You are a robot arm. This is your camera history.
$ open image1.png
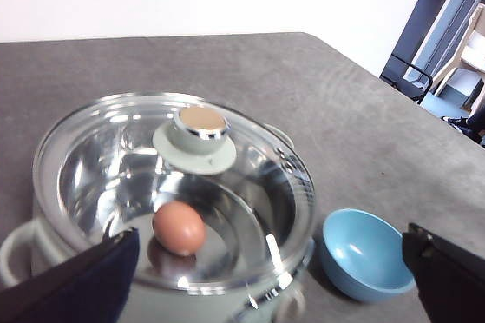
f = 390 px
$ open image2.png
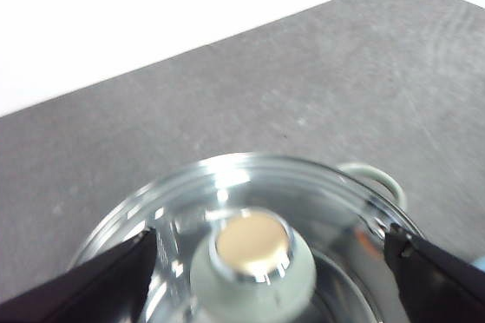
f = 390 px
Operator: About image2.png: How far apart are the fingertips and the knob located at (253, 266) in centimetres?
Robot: 7.2
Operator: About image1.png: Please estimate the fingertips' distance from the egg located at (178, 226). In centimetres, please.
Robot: 25.0
